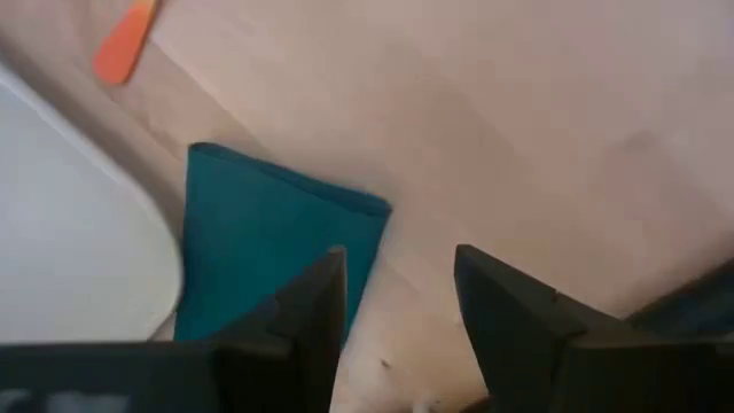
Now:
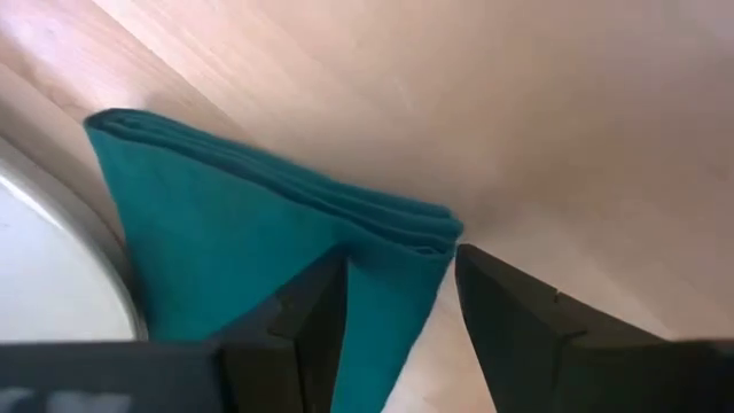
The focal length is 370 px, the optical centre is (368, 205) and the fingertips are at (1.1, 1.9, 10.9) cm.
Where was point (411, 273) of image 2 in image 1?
[362, 230]
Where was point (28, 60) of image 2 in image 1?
[147, 115]
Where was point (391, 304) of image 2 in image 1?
[353, 255]
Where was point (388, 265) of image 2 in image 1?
[352, 230]
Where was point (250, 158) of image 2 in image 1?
[276, 170]
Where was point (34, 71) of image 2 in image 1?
[149, 121]
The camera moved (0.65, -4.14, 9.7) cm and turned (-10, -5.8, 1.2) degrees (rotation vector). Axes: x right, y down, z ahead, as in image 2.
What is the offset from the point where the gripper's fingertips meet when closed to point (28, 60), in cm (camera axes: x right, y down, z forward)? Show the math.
Match in image 1: (147, 115)
Lens distortion: small
Corrected for the turn = (147, 115) rotated by (10, 5.8, -1.2) degrees = (182, 54)
Parallax in x = 182 - 28 = 154 px
Pixels from centre = 182 - 368 = -186 px
Depth = (focal length · move right - pixels from centre · move ahead) / parallax = (370 · 0.65 - (-186) · 9.7) / 154 = (240.5 - (-1804.2)) / 154 = 2044.7 / 154 = 13.3 cm
Right of the camera ≈ -12.4 cm
Down from the camera ≈ -5.2 cm
Offset = (right, down, depth) - fingertips = (-12.4, -5.2, 13.3) - (1.1, 1.9, 10.9) = (-13.5, -7.1, 2.4) cm
If I closed now, would that point be between the fingertips? no
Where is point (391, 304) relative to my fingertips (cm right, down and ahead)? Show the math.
Match in image 1: (353, 255)
Lens distortion: small
Corrected for the turn = (353, 255) rotated by (10, 5.8, -1.2) degrees = (391, 190)
Parallax in y = 190 - 304 = -114 px
Pixels from centre = 190 - 205 = -15 px
Depth = (focal length · move down - pixels from centre · move ahead) / parallax = (370 · (-4.14) - (-15) · 9.7) / (-114) = (-1531.8 - (-145.5)) / (-114) = -1386.3 / (-114) = 12.2 cm
Right of the camera = (x - centre x) · depth / focal length = (391 - 368) · 12.2 / 370 = 0.8 cm
Down from the camera = (y - centre y) · depth / focal length = (304 - 205) · 12.2 / 370 = 3.3 cm
Offset = (right, down, depth) - fingertips = (0.8, 3.3, 12.2) - (1.1, 1.9, 10.9) = (-0.3, 1.4, 1.3) cm
If I closed now, would that point be between the fingertips? maybe
